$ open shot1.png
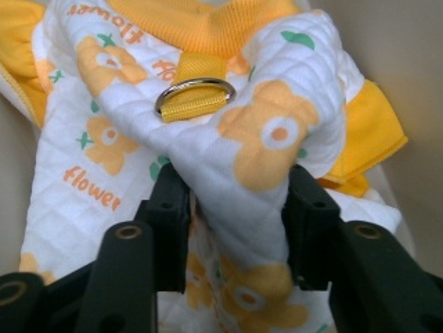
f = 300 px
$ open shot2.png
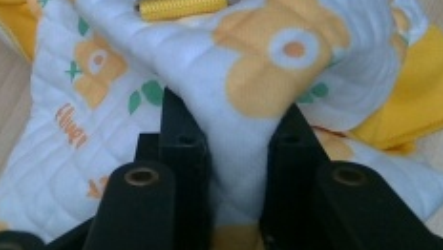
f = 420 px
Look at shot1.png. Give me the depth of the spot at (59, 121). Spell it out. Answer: thirteen centimetres
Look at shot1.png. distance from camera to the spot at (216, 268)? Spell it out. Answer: eight centimetres
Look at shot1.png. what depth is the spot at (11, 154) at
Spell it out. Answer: thirteen centimetres
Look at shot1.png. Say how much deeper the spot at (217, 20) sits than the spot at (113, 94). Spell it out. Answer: three centimetres
